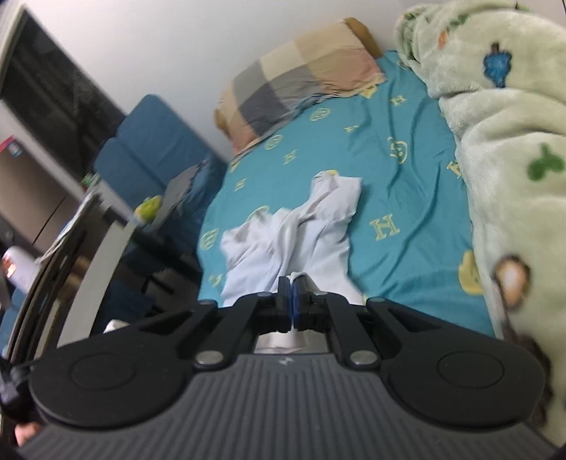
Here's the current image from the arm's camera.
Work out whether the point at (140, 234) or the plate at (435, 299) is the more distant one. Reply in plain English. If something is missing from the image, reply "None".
None

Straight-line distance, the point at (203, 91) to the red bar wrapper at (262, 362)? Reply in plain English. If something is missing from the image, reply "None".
None

